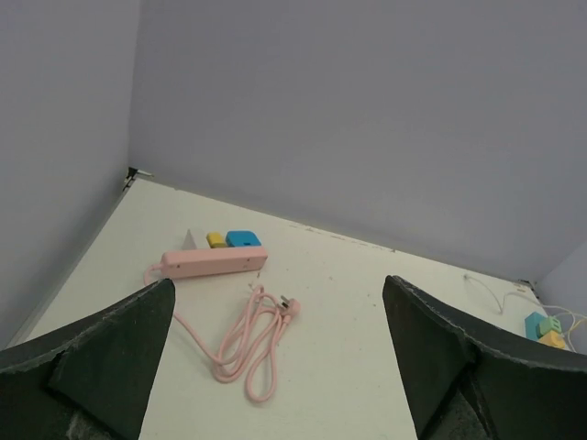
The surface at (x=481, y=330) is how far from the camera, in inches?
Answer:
Around 3.5 in.
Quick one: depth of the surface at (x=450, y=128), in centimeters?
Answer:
77.1 cm, roughly.
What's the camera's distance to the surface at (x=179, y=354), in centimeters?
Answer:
Around 53.8 cm.
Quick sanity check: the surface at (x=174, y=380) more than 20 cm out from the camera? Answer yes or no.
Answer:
yes
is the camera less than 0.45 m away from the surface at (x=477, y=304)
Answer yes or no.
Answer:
no
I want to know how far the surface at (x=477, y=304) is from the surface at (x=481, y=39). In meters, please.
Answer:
approx 0.597 m
